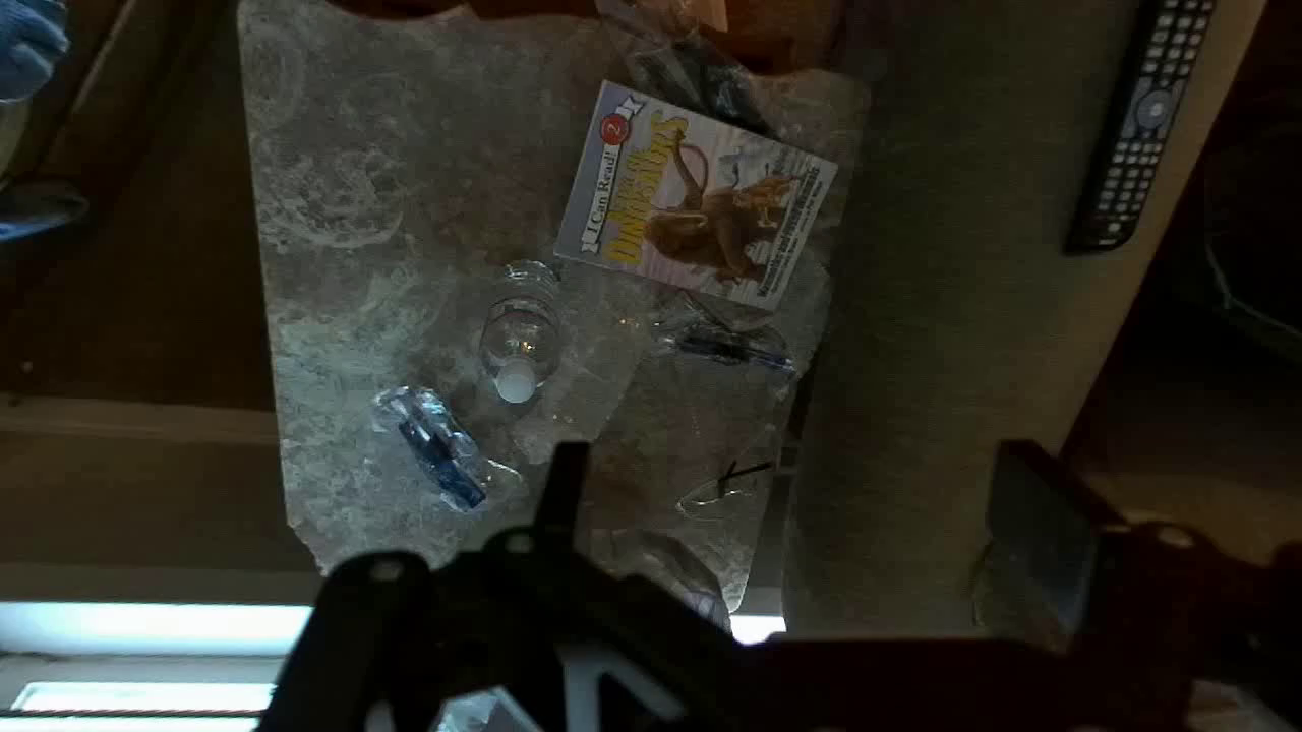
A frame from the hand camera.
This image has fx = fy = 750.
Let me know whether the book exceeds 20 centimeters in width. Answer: no
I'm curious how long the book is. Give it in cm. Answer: around 22.3 centimeters
